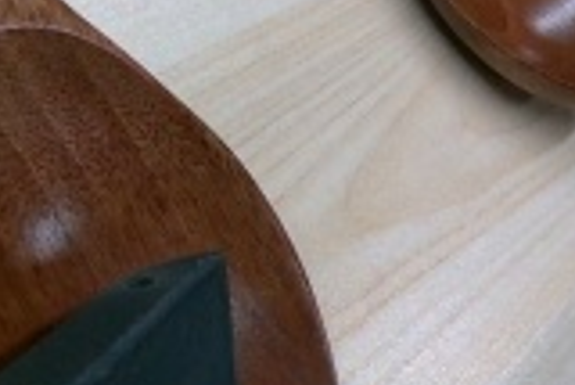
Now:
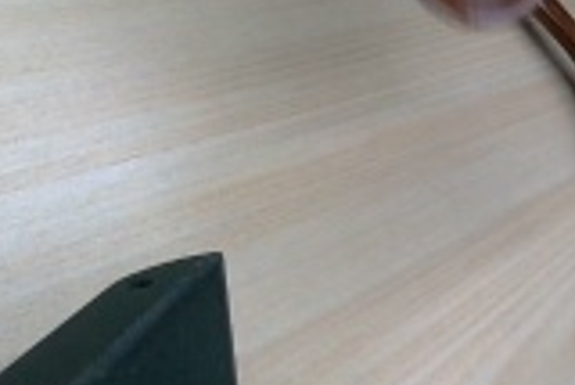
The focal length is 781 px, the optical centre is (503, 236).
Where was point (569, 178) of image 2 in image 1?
out of view
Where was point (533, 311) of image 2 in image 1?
[280, 168]
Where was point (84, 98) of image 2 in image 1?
out of view
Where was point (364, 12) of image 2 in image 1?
out of view
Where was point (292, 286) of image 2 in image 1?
out of view
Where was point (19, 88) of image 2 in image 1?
out of view
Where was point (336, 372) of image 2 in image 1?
out of view
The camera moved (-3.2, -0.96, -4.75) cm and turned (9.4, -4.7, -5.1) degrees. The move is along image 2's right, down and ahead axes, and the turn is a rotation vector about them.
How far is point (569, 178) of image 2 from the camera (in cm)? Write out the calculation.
Same point in image 1: out of view, so can't triangulate
Depth ≈ 20.8 cm
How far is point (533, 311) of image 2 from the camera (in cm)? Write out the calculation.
Same point in image 1: (280, 168)
Lens distortion: small
Without the rotation = (280, 168) rotated by (-9.4, 4.7, 5.1) degrees = (349, 280)
Disparity in x = 349 - 533 = -184 px
Pixels from centre = 349 - 503 = -154 px
Depth = (focal length * move right - pixels from centre * move ahead) / disparity = (781 * (-3.2) - (-154) * (-4.75)) / (-184) = (-2499.2 - 731.5) / (-184) = -3230.7 / (-184) = 17.6 cm
